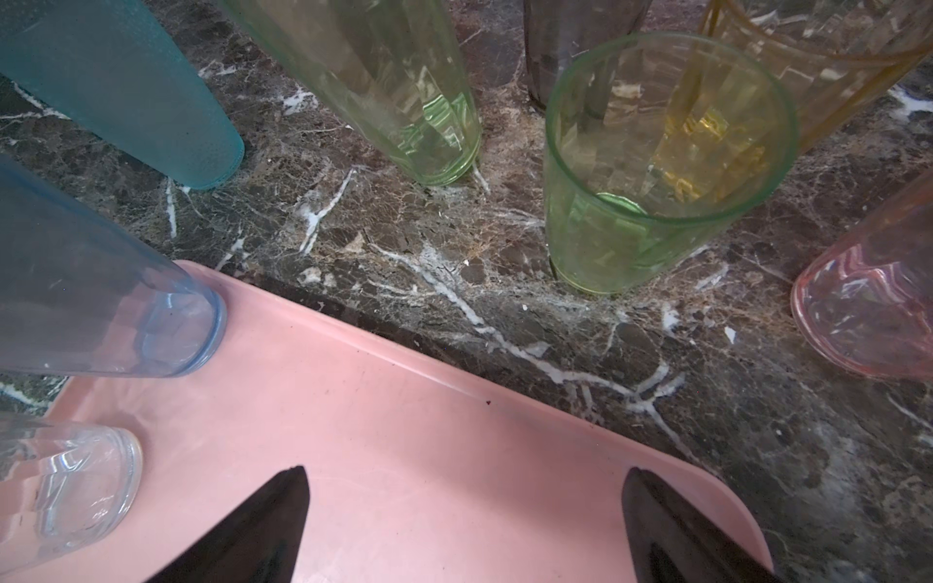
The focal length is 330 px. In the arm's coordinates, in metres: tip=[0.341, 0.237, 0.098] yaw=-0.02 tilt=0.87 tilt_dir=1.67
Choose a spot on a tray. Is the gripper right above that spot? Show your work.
Tray: pixel (464, 484)
Going straight down, the gripper lands at: (482, 470)
Gap right in the picture ≈ -0.010 m
Gap up in the picture ≈ -0.006 m
Picture right, in the arm's axes = (cos(yaw), sin(yaw)) = (cos(-0.02), sin(-0.02)) = (1.000, -0.020)
Picture up, in the arm's axes = (-sin(yaw), cos(yaw)) = (0.020, 1.000)
Move = gap right × picture right + gap up × picture up = -0.010 × (1.000, -0.020) + (-0.006) × (0.020, 1.000) = (-0.010, -0.006) m
Target = tip + move = (0.341, 0.237) + (-0.010, -0.006) = (0.331, 0.231) m
Distance to move = √((-0.010)² + (-0.006)²) = 0.012 m
Lined up (within 0.02 m)? 0.012 < 0.02, so yes
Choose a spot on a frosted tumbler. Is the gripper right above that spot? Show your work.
Frosted tumbler: pixel (105, 310)
Going straight down, the gripper lands at: (482, 470)
Gap right in the picture ≈ -0.164 m
Gap up in the picture ≈ 0.066 m
Picture right, in the arm's axes = (cos(yaw), sin(yaw)) = (cos(-0.02), sin(-0.02)) = (1.000, -0.020)
Picture up, in the arm's axes = (-sin(yaw), cos(yaw)) = (0.020, 1.000)
Move = gap right × picture right + gap up × picture up = -0.164 × (1.000, -0.020) + 0.066 × (0.020, 1.000) = (-0.163, 0.069) m
Target = tip + move = (0.341, 0.237) + (-0.163, 0.069) = (0.178, 0.306) m
Distance to move = √((-0.163)² + 0.069²) = 0.177 m
Lined up (within 0.02 m)? 0.177 ≥ 0.02, so no
